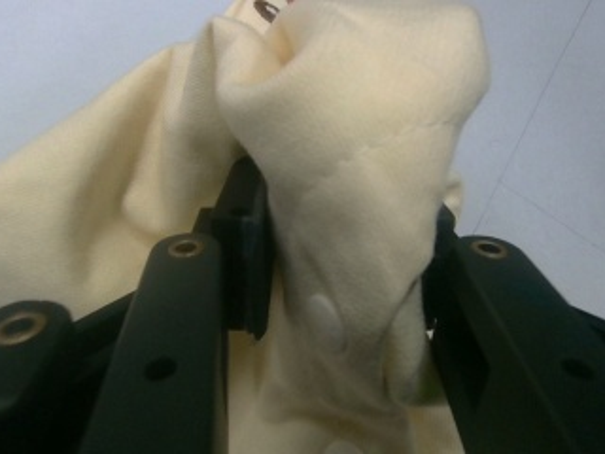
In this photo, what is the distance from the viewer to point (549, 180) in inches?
8.81

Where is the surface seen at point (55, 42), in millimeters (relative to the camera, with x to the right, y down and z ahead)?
(-125, -93, 201)

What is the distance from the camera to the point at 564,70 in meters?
0.258

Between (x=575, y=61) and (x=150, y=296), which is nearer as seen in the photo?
(x=150, y=296)

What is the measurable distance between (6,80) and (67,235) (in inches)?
5.76

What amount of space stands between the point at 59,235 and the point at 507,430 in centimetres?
9.6

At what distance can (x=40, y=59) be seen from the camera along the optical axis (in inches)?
7.72

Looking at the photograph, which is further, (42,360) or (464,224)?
(464,224)

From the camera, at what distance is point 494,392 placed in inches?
2.46

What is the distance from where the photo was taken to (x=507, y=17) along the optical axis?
26.6 centimetres

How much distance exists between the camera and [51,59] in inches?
7.77

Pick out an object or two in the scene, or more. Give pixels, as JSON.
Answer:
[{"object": "cream cloth", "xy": [341, 171]}]

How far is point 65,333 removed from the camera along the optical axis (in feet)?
0.195

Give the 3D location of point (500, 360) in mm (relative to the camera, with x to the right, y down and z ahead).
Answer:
(29, 20, 62)

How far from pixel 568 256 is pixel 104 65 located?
0.824ft

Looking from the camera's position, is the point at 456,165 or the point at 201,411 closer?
the point at 201,411

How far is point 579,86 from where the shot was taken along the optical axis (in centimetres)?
25.5

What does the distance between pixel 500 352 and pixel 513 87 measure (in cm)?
22.8
